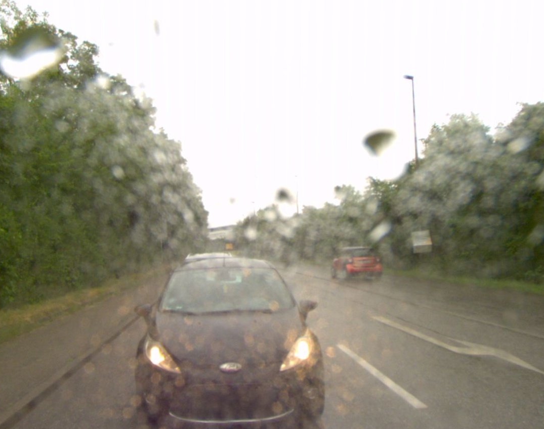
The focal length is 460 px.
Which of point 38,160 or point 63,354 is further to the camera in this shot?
point 38,160

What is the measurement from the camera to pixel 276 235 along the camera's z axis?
74.0 meters

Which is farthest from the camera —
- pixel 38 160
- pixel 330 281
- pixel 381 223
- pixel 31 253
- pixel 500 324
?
pixel 381 223

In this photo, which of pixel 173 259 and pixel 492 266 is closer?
pixel 492 266

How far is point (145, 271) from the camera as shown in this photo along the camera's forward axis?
2917 centimetres

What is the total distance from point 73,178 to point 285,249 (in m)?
46.1

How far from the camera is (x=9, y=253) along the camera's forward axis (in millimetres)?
10686

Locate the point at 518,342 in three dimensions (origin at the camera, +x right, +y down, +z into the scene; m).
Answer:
(3.92, 2.12, 7.84)

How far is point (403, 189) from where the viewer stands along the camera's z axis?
2729 centimetres

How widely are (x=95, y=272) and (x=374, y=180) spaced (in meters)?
17.6

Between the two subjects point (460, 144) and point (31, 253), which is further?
point (460, 144)

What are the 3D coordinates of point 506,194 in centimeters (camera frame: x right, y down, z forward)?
(857, -62, 1861)

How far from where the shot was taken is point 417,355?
7.00 m

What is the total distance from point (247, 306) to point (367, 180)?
93.8ft

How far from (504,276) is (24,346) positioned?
16608mm

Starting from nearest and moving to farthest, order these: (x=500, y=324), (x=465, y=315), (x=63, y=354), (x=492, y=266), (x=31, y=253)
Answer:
(x=63, y=354)
(x=500, y=324)
(x=465, y=315)
(x=31, y=253)
(x=492, y=266)

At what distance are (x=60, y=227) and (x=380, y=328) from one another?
442 inches

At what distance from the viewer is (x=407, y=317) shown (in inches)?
423

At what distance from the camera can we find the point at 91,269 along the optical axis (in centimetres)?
1779

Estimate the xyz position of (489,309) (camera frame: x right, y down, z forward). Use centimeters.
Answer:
(525, 240, 1193)

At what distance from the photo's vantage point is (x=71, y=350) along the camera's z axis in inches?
292

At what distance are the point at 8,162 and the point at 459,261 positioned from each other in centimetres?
1815

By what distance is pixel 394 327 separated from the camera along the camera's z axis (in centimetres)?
945
